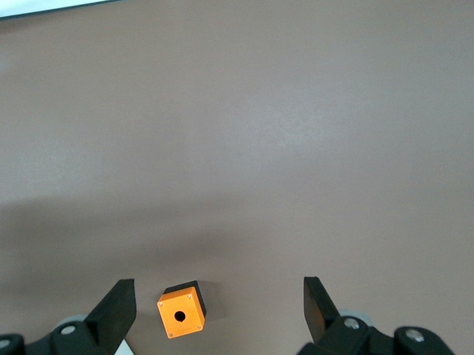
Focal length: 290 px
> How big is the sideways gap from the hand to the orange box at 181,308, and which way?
left 9.6 centimetres
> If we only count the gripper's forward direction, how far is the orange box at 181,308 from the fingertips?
36.2 centimetres
